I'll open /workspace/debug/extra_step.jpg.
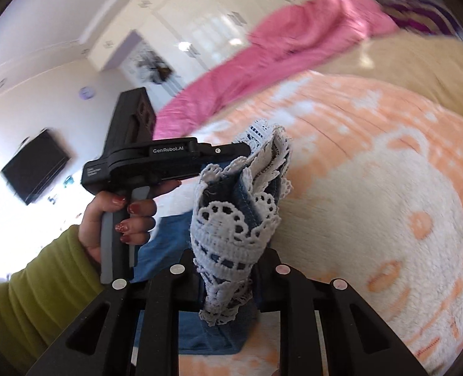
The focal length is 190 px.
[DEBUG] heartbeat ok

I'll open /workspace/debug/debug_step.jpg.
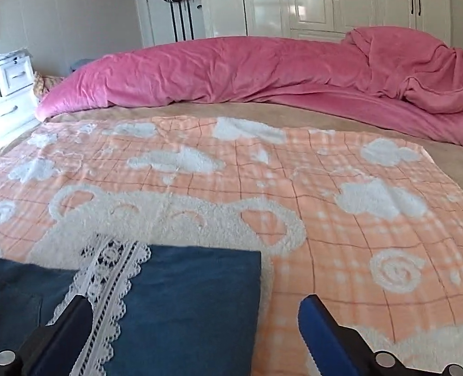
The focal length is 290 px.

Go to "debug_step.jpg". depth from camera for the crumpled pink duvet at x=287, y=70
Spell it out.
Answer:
Seventy-seven centimetres.
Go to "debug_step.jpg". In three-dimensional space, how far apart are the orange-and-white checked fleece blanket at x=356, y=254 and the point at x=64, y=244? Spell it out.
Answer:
Thirty-five centimetres.
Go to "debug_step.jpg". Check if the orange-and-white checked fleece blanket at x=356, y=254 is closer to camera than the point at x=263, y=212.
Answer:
Yes.
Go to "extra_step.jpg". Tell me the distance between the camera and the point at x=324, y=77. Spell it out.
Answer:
Forty centimetres.
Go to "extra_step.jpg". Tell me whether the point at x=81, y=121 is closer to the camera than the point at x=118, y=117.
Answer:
No.
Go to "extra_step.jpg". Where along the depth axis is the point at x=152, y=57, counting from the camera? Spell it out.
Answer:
Two hundred fifty-nine centimetres.
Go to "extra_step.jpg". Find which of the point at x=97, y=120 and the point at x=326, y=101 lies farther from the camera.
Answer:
The point at x=97, y=120.
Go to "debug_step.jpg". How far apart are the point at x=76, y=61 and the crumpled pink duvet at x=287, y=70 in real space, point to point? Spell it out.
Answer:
Two hundred twenty-three centimetres.
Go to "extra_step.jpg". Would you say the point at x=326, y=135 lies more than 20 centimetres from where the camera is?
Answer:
Yes.
